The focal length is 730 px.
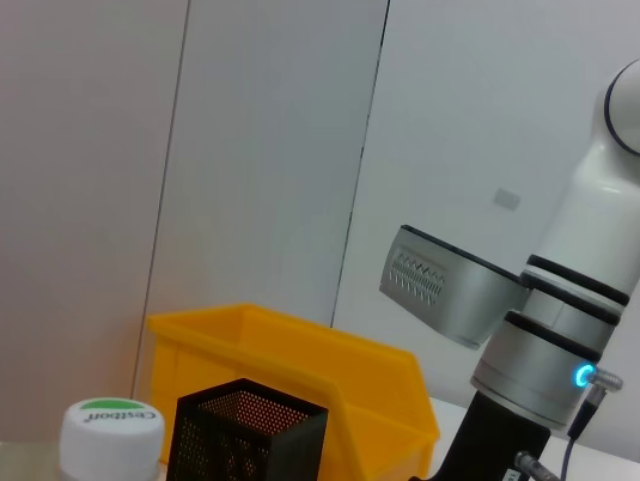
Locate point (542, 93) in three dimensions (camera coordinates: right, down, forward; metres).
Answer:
(0.270, -0.179, 0.898)

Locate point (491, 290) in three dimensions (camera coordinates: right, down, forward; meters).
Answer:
(0.094, 0.027, 0.406)

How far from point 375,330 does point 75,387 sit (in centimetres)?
49.2

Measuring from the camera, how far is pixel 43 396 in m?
0.54

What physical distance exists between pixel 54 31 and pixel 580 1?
2.109ft

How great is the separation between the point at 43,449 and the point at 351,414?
262 mm

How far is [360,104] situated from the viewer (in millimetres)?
939

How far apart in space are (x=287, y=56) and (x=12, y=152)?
349mm

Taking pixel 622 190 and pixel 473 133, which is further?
pixel 473 133

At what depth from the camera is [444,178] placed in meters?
0.94

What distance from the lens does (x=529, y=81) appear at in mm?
903

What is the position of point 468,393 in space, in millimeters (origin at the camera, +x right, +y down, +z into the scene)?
(190, 196, 943)

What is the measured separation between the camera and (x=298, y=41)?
30.02 inches

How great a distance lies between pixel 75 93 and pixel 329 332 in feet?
0.97

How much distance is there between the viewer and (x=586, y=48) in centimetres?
87.8

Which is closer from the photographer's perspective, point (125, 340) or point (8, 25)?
point (8, 25)

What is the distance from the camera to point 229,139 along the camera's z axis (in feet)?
2.25

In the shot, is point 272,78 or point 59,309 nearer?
point 59,309

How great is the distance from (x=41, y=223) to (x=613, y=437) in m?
0.70

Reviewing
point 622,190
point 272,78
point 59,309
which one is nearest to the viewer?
point 622,190

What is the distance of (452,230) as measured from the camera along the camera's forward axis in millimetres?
944

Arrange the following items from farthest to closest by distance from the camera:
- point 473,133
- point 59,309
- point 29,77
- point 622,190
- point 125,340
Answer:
1. point 473,133
2. point 125,340
3. point 59,309
4. point 29,77
5. point 622,190

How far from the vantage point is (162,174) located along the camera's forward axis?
0.61 m
